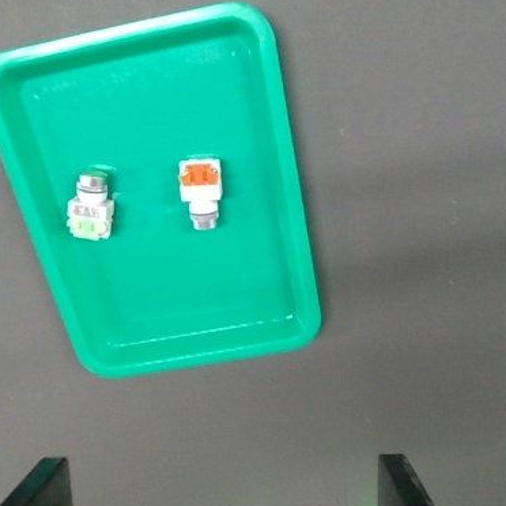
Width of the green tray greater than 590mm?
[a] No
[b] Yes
[a] No
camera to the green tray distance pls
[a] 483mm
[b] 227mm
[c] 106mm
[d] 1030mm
[a] 483mm
